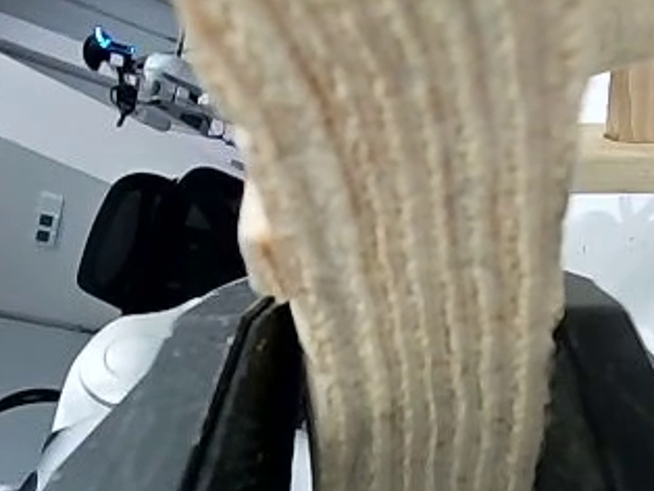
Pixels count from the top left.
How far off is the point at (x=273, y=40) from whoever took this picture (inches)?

Approximately 2.3 inches.

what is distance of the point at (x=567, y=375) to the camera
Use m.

Roughly 0.062 metres.

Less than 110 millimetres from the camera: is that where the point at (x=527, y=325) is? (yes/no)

Yes

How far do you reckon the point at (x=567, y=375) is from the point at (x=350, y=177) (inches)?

~1.2 inches

